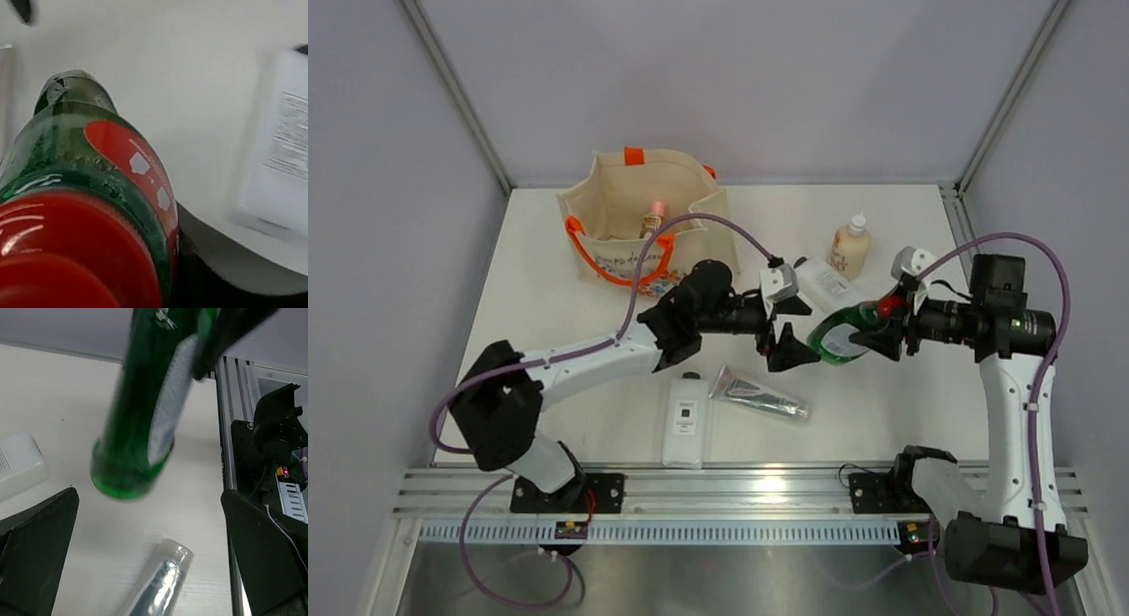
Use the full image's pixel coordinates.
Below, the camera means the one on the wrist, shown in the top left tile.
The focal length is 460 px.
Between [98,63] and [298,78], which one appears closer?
[298,78]

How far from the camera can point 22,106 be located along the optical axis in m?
0.436

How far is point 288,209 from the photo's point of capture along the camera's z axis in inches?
15.48

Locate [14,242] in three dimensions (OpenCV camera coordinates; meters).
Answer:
(-0.022, 0.014, 0.069)

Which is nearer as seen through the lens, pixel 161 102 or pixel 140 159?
pixel 140 159

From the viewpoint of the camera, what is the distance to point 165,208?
0.332ft

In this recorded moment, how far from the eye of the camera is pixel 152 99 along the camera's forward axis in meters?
0.455

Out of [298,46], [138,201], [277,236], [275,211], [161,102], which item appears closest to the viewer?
[138,201]

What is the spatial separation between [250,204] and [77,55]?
0.222 meters

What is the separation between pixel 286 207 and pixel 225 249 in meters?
0.314

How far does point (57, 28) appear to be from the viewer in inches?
18.35

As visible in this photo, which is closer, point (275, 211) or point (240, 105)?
point (275, 211)

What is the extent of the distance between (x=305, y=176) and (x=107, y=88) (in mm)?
197

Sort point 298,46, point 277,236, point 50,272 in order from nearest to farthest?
point 50,272
point 277,236
point 298,46

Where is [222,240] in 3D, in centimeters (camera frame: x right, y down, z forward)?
(1.4, 1.8, 9.9)

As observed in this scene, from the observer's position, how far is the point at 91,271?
0.068 metres

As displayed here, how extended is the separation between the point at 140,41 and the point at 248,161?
169mm

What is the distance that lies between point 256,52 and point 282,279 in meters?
0.435

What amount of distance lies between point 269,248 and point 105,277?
14.93 inches

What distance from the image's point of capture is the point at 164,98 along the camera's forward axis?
45.7 cm

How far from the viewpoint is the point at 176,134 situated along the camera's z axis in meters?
0.447

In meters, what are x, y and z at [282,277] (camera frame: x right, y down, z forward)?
(0.021, 0.020, 0.079)

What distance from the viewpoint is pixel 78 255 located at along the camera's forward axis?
6.9cm
